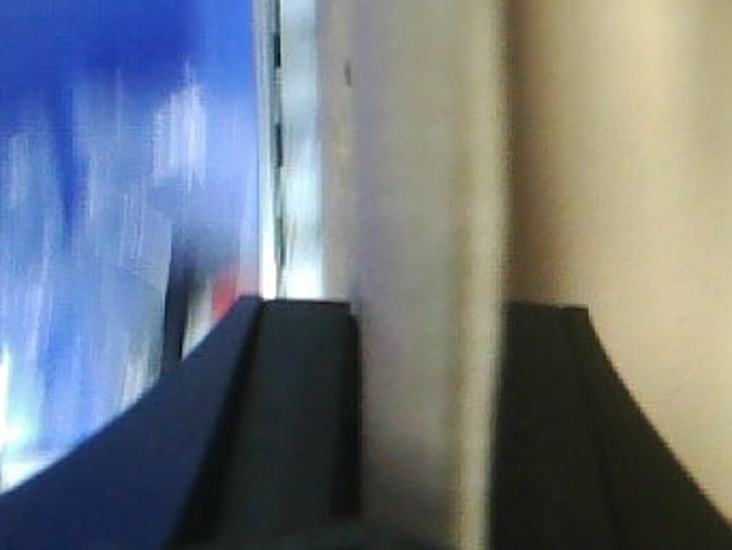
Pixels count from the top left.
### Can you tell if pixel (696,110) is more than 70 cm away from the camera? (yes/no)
No.

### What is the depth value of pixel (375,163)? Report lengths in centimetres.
8.4 cm.

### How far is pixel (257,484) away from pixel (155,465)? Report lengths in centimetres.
0.8 cm.

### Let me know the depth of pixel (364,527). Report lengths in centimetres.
8.6 cm.

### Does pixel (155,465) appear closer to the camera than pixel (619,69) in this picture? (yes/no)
Yes.

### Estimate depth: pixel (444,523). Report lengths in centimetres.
8.5 cm.

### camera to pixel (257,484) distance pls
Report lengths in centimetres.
8.7 cm.

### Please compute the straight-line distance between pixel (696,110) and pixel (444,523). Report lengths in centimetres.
24.8 cm.

